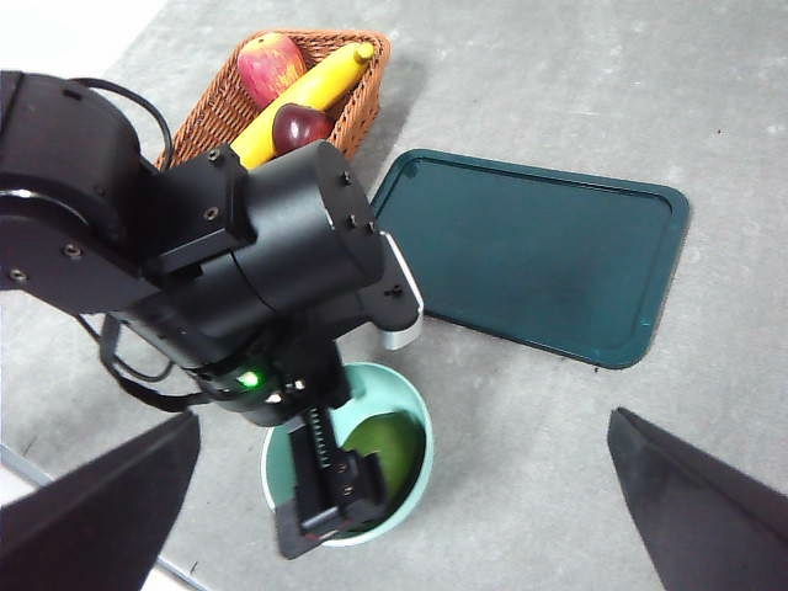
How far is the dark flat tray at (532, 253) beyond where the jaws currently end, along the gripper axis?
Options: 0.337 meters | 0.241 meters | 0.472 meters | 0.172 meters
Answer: 0.337 meters
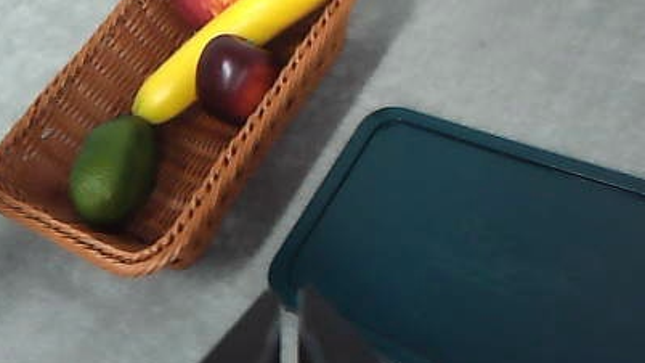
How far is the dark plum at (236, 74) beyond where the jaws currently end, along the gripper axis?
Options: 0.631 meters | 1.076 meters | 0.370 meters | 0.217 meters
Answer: 0.370 meters
